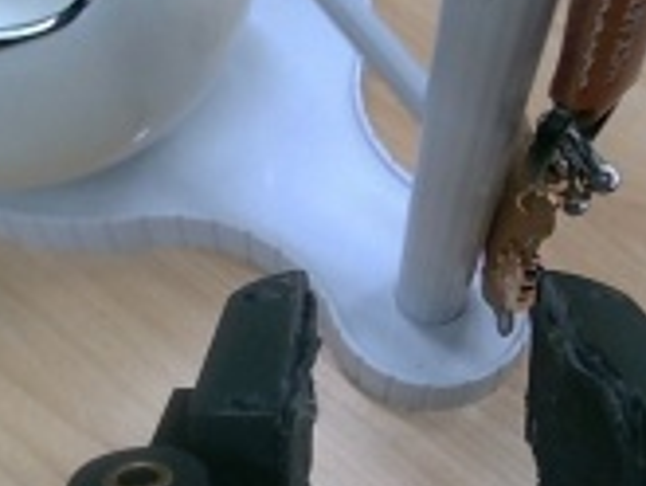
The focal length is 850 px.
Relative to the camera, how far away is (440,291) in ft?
0.70

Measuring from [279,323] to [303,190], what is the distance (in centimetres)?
16.2

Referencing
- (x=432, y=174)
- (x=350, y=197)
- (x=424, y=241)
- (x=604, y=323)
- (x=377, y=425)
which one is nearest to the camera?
(x=604, y=323)

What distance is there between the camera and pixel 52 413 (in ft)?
0.75

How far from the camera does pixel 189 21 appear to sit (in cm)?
20.3

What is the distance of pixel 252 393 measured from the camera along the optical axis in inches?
3.01

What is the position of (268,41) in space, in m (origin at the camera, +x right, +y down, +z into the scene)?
(-0.017, -0.065, 0.280)

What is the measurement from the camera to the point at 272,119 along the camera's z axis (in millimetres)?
264

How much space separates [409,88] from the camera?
0.17 metres

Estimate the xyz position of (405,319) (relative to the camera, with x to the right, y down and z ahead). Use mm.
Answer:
(22, 21, 228)

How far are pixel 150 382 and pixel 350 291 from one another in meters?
0.06

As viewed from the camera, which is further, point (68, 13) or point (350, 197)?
point (350, 197)

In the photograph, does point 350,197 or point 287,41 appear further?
point 287,41

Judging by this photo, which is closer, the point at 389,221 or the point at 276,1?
the point at 389,221

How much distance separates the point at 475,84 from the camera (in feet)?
0.50

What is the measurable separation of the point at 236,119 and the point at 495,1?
139mm

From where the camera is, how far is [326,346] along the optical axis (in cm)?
23.9

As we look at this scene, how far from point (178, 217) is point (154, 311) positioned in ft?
0.09

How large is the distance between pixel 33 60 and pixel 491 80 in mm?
96

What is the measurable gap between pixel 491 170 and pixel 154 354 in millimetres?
113

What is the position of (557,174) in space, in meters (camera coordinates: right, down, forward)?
(0.046, -0.013, 0.166)

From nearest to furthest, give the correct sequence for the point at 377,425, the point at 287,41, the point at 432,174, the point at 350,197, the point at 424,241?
the point at 432,174 < the point at 424,241 < the point at 377,425 < the point at 350,197 < the point at 287,41

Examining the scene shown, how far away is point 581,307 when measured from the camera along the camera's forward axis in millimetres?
92
